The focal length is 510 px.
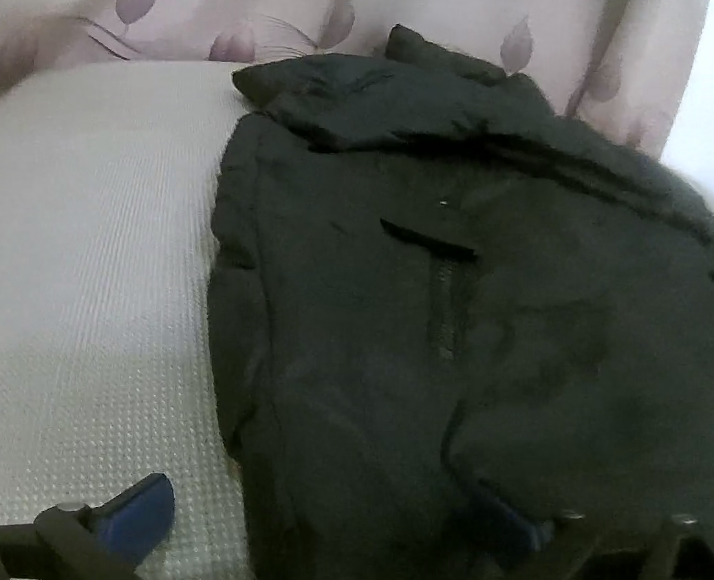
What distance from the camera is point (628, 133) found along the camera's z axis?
0.804 metres

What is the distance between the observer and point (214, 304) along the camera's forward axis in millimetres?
191

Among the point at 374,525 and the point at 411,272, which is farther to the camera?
the point at 411,272

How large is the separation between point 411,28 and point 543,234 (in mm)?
451

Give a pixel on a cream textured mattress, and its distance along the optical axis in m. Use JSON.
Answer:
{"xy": [7, 287], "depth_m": 0.203}

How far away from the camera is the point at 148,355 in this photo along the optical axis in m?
0.191

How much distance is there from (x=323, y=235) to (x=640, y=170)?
0.395 metres

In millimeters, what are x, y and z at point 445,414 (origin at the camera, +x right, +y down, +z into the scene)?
(32, 44, 180)

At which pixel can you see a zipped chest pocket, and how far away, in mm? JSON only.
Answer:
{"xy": [446, 309], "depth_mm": 232}

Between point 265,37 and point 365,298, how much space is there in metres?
0.535

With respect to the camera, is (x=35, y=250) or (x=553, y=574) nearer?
(x=553, y=574)

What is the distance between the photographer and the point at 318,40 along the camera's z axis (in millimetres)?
626

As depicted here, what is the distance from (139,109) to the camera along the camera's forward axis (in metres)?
0.411

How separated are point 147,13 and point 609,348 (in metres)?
0.621

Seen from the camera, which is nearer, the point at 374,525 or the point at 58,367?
the point at 374,525

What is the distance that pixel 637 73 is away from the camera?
70.7 centimetres

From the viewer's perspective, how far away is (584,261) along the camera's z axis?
295 mm

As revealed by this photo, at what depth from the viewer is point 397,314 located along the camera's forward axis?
211 millimetres

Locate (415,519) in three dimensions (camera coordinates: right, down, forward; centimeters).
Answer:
(1.8, 6.7, 14.1)
